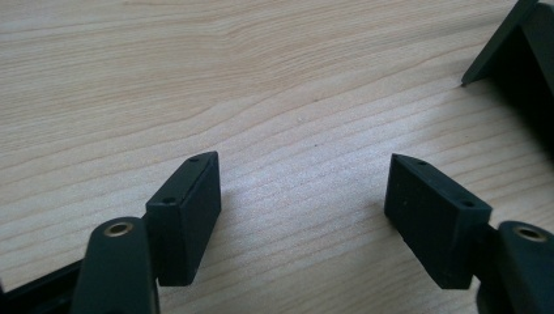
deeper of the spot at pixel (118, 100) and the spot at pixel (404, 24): The spot at pixel (404, 24).
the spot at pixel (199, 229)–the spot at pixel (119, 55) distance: 0.117 meters.
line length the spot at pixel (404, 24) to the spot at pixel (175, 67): 0.129 meters.
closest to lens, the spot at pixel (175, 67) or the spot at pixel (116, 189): The spot at pixel (116, 189).
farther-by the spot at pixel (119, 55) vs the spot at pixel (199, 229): 0.071 meters.
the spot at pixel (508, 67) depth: 0.137 meters.
